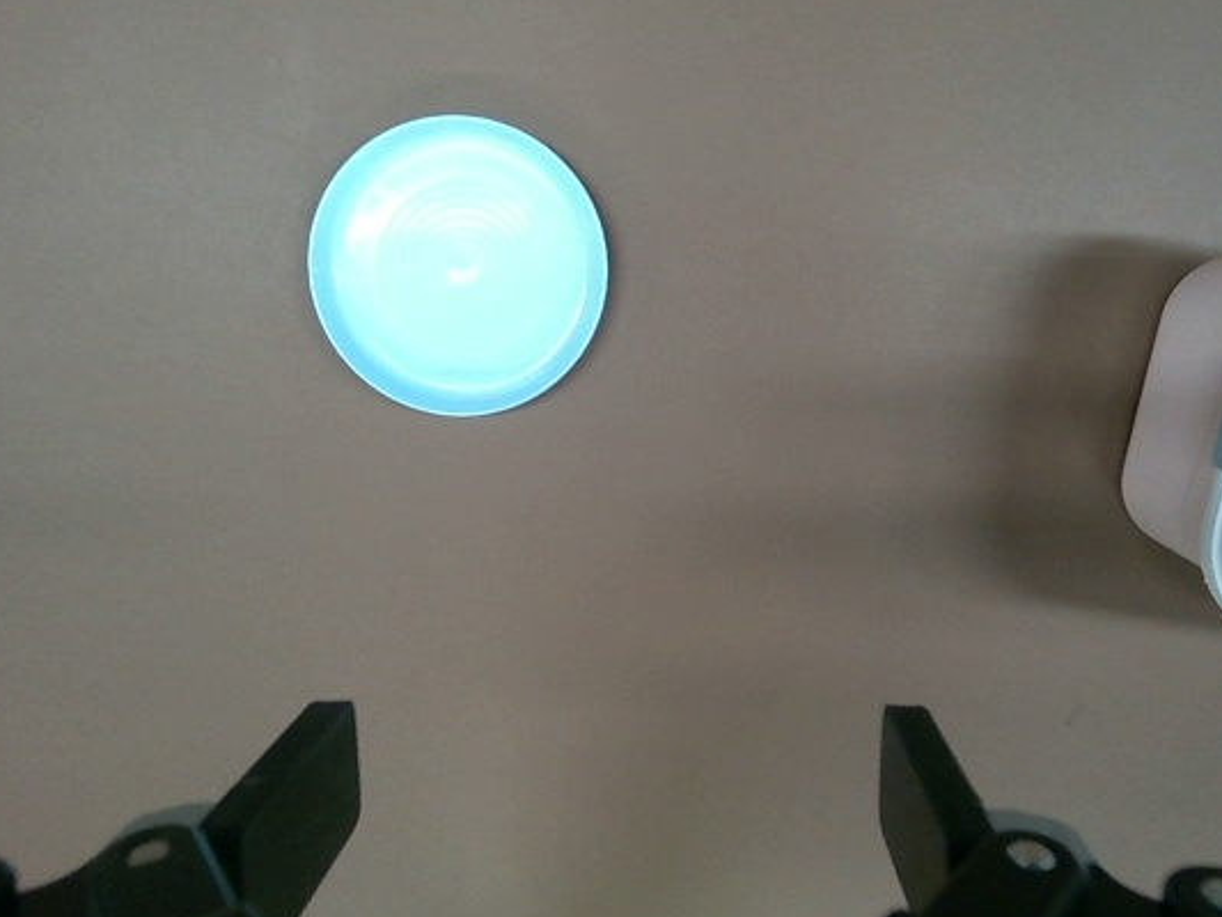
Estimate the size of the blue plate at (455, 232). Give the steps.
Physical size ≈ 18.3 cm
Edge pixels: (310, 264), (606, 264)
Size in pixels = 606 - 310 = 296 px
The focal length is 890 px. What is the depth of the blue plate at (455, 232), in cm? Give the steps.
Depth = focal length · physical size / size in pixels = 890 · 18.3 / 296 = 55.0 cm
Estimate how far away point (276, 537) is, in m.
0.589
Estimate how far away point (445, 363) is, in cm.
57.3
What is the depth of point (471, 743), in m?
0.618
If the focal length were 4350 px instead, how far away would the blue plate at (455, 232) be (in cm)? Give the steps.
Depth = focal length · physical size / size in pixels = 4350 · 18.3 / 296 = 268.9 cm
